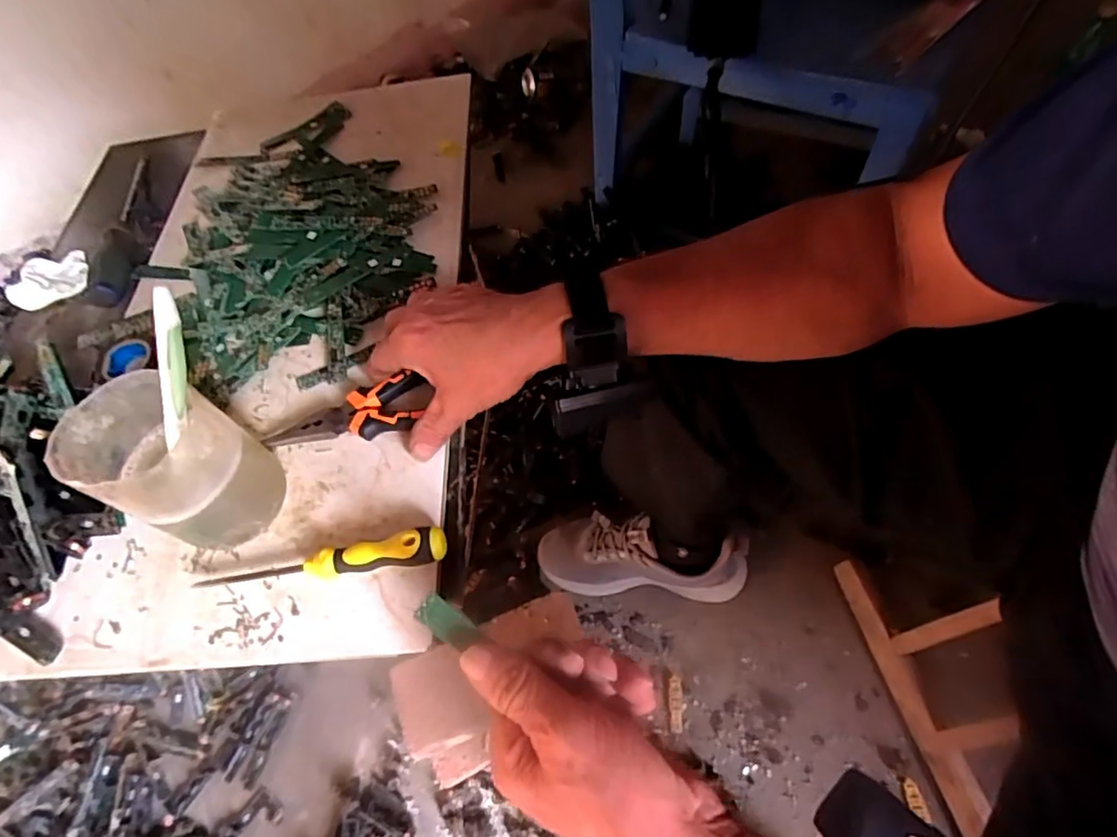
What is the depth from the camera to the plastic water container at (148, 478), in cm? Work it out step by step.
Opposite edges: (66, 412), (277, 515)
True size parallel to the image plane: about 14.5 cm
Size in pixels = sqrt((277 - 66)^2 + (515 - 412)^2) = 235 px
Focal length: about 580 px
Depth = focal length * true size / size in pixels = 580 * 14.5 / 235 = 35.8 cm
